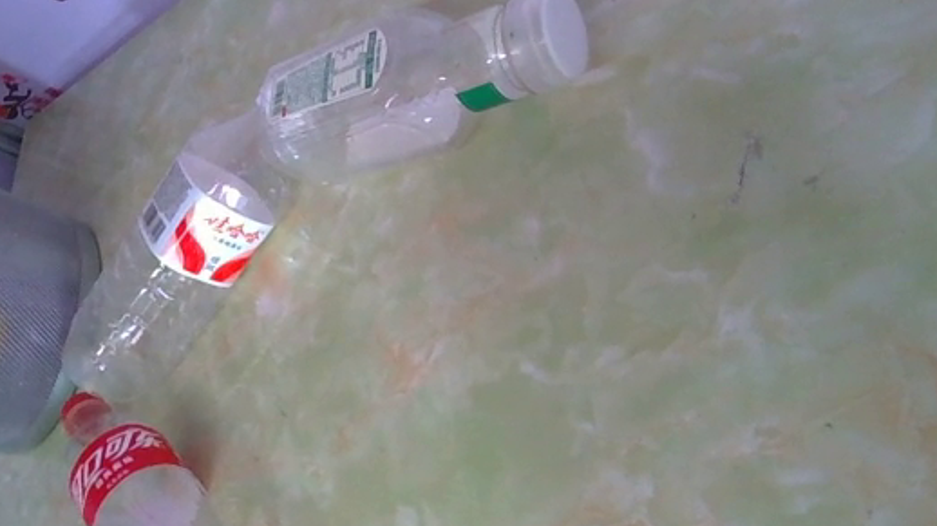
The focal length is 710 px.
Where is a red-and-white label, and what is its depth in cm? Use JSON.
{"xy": [131, 449], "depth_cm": 39.1}
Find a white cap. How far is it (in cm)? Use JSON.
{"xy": [541, 33], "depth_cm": 27.2}
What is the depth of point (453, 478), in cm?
30.1
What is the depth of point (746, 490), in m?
0.225
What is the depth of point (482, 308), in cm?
31.3
